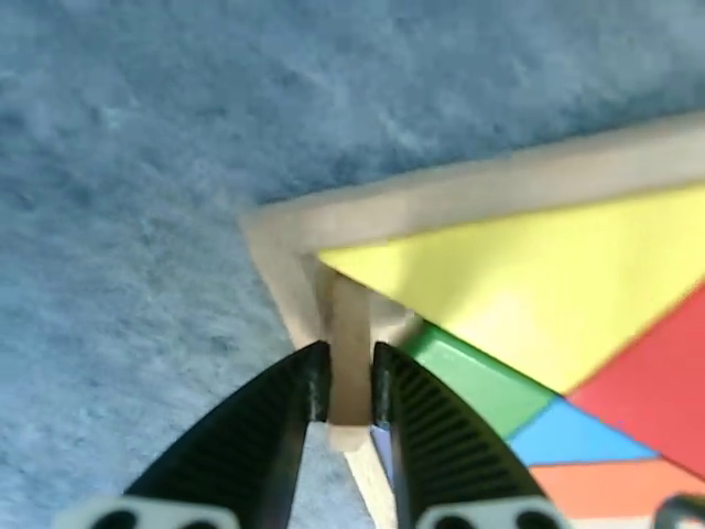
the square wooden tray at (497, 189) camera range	9.6 centimeters
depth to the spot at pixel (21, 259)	13.4 centimeters
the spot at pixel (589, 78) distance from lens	9.3 centimeters
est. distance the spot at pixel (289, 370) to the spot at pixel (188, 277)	4.2 centimeters
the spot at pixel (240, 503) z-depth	7.8 centimeters
